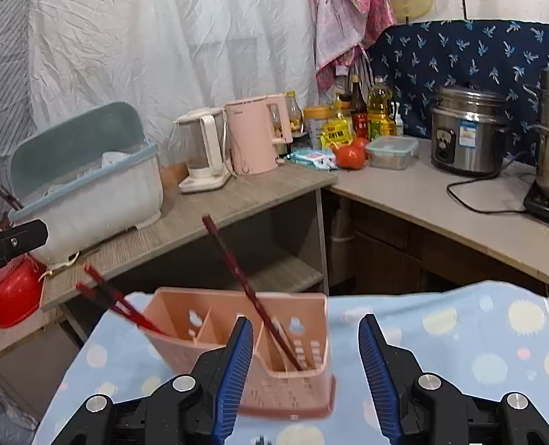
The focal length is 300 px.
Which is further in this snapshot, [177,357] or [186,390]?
[177,357]

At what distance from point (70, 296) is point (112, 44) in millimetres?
699

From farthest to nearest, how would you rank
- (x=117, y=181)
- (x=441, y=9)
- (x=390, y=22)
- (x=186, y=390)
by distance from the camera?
1. (x=390, y=22)
2. (x=441, y=9)
3. (x=117, y=181)
4. (x=186, y=390)

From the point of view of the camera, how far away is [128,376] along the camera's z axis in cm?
38.0

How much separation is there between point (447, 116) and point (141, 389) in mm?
944

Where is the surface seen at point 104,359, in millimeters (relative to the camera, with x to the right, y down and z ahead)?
(-293, 220, 417)

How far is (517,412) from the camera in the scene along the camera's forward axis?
4.7 centimetres

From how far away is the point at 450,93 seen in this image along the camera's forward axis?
706 mm

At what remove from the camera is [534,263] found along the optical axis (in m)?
0.401

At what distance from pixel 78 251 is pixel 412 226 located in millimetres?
873

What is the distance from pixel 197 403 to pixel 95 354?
48.7cm

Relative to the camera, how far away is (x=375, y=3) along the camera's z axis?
989mm

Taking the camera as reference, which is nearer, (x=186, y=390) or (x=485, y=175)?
(x=186, y=390)

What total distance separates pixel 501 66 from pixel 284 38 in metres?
0.790

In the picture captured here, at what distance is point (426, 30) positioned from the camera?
2.964 ft

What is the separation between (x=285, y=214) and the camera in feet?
3.453

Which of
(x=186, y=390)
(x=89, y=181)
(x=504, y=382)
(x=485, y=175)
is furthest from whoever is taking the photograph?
(x=485, y=175)

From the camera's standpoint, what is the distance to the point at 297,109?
1106mm

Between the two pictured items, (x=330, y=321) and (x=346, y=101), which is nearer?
(x=330, y=321)

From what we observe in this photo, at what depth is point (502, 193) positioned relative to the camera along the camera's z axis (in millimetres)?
658

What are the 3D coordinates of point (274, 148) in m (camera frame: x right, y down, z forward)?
(-0.001, -0.231, 0.933)

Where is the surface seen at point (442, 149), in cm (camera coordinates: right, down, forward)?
(48.5, -22.6, 78.1)

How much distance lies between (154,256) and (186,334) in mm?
308
